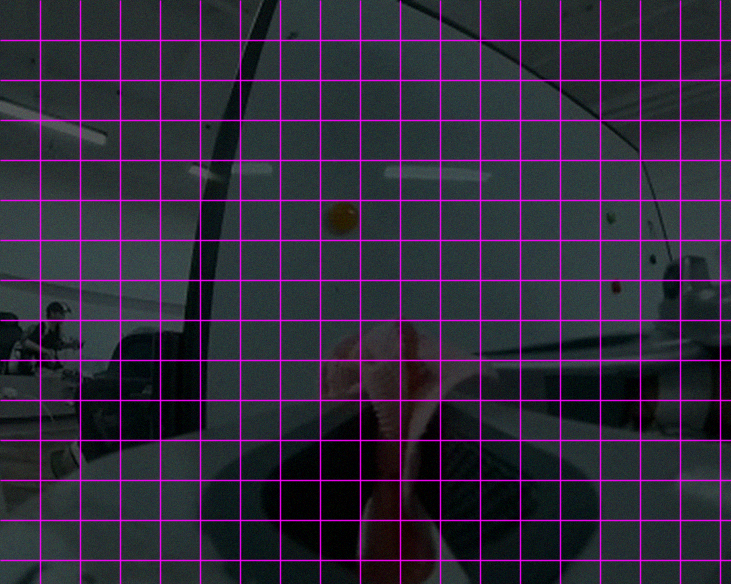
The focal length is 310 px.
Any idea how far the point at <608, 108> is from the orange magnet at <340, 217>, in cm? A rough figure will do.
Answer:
278
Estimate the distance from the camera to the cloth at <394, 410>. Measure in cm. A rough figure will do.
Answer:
10
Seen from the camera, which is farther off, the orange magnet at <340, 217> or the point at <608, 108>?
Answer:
point at <608, 108>
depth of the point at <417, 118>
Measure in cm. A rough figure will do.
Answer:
37
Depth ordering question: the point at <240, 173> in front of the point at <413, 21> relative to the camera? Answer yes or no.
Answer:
Yes.
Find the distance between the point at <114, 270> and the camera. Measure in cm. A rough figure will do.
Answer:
310
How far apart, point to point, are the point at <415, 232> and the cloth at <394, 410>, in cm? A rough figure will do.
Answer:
27
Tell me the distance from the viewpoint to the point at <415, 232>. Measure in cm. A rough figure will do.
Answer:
34
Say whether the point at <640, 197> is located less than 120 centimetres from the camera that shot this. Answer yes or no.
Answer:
Yes.
